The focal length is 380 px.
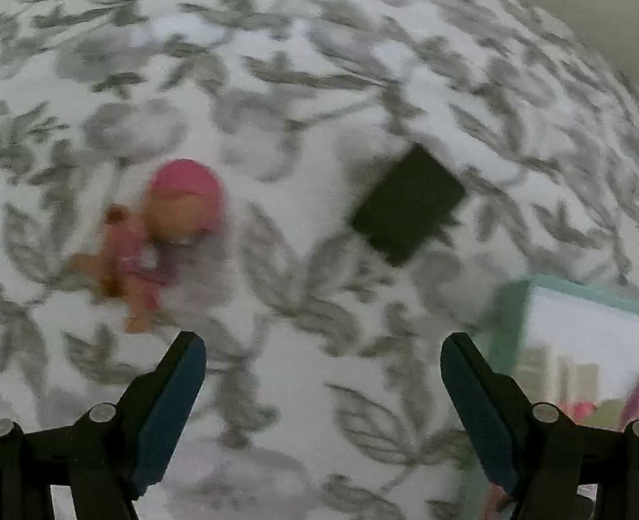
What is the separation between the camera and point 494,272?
0.201 m

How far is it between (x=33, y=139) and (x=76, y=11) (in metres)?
0.121

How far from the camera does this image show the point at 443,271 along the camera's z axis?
19.5 cm

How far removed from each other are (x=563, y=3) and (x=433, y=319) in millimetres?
409

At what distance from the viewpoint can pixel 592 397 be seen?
0.161 metres

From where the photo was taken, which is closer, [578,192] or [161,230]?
[161,230]

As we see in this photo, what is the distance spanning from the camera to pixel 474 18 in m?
0.253

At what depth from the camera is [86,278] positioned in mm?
162

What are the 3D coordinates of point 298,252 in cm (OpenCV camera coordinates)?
(-1.0, -0.4, 18.4)

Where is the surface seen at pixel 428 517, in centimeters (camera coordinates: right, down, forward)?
(5.8, 14.0, 16.3)

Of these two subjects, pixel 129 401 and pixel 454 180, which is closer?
pixel 129 401

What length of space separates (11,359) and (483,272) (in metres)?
0.265

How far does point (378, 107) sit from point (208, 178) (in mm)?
114

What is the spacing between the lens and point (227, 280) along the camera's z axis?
0.175 meters

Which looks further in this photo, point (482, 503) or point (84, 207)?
point (84, 207)

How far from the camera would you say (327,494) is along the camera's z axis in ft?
0.522

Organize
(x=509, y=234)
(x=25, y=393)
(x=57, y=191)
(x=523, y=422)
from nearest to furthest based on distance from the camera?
(x=523, y=422) < (x=25, y=393) < (x=57, y=191) < (x=509, y=234)

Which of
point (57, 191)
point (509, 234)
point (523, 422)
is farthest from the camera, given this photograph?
point (509, 234)

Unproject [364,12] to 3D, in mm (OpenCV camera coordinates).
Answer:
(33, -180, 231)

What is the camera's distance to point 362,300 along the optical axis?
184mm

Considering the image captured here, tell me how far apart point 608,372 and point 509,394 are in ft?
0.650

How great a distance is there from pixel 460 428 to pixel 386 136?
0.168m

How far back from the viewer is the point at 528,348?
0.188 meters
